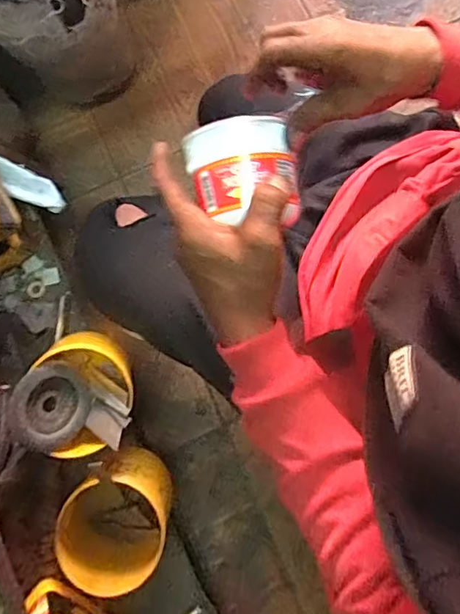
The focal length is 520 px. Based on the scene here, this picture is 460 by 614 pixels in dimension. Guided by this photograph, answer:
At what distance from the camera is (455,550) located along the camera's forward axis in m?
0.211

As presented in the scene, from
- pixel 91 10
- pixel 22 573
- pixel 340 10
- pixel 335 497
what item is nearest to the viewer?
pixel 335 497

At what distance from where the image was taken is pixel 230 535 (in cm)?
80.0

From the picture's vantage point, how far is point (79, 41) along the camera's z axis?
0.575 m

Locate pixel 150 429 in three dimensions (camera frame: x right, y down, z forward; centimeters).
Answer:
(-10.8, 15.1, 80.5)

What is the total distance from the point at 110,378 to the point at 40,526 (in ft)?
0.518

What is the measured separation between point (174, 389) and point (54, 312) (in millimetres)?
212

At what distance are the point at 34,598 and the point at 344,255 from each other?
46.7cm

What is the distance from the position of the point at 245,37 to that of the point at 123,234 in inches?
16.22

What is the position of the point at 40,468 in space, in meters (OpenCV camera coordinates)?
(-0.205, 0.158, 0.648)

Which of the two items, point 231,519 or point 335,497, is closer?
point 335,497

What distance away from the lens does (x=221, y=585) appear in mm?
800

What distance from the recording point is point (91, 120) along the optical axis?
0.788m

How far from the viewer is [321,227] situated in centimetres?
52.2

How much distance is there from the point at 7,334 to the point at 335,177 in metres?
0.436

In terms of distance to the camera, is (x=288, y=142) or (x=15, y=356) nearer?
(x=288, y=142)

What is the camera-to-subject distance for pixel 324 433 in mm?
382

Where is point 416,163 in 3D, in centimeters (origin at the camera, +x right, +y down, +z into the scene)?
(18.4, -14.3, 48.4)

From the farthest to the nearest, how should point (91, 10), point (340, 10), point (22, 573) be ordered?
point (340, 10)
point (22, 573)
point (91, 10)

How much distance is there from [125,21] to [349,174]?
1.658ft

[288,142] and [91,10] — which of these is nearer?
[288,142]

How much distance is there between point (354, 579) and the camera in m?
0.364

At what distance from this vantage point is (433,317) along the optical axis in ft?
0.867
